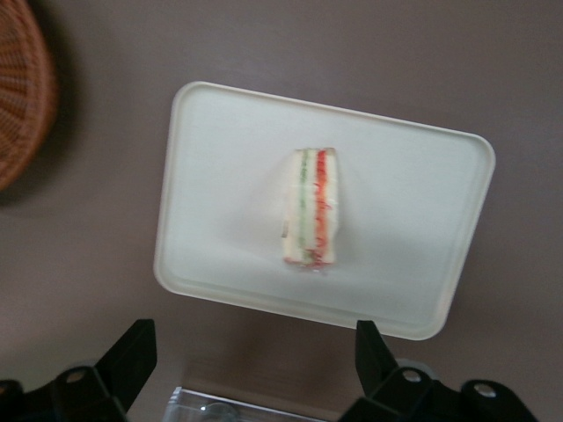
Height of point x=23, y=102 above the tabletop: 1.6 cm
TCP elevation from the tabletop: 26.7 cm
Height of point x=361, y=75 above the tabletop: 0.0 cm
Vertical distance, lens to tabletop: 41.5 cm
